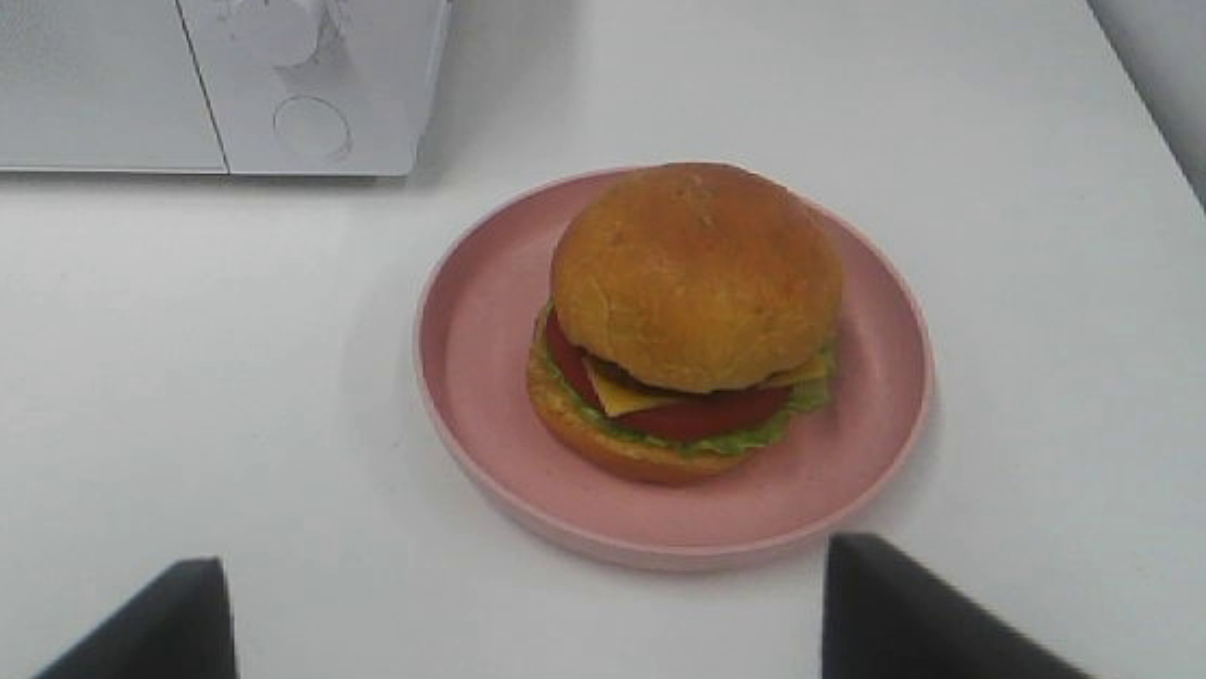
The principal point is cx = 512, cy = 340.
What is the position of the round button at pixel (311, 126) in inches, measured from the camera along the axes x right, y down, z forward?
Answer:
(-3.8, -3.9, 20.2)
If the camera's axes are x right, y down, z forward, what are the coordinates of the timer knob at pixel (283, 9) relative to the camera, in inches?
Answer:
(-3.7, -5.3, 17.6)
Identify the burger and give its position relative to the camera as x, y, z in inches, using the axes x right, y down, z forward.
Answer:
(2.3, 0.1, 14.5)
